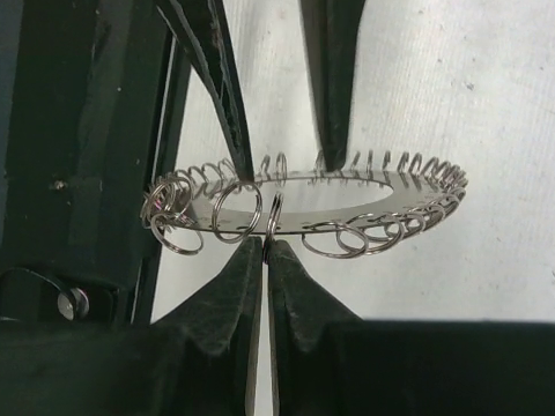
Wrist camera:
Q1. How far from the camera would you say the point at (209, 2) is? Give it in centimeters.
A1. 10.7 cm

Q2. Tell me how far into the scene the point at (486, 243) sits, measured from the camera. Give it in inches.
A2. 14.1 in

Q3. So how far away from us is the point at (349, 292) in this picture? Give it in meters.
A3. 0.377 m

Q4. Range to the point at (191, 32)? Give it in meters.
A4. 0.111 m

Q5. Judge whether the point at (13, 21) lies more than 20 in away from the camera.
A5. No

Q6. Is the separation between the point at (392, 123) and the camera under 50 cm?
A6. Yes

